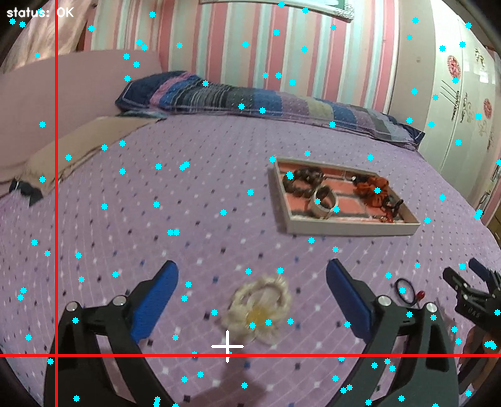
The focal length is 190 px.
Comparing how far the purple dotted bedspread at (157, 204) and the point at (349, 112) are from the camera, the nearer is the purple dotted bedspread at (157, 204).
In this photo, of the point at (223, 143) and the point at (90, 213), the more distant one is the point at (223, 143).
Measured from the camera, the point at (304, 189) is 429 millimeters away.
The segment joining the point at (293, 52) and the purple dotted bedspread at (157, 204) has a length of 1693 millimeters.
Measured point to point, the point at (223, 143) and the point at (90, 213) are 472 millimeters apart.
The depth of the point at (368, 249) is 294 millimeters.
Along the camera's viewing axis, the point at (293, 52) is 1250 millimeters out.
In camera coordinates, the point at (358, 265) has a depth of 262 millimeters.
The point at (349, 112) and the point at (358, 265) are 1138 millimeters apart.
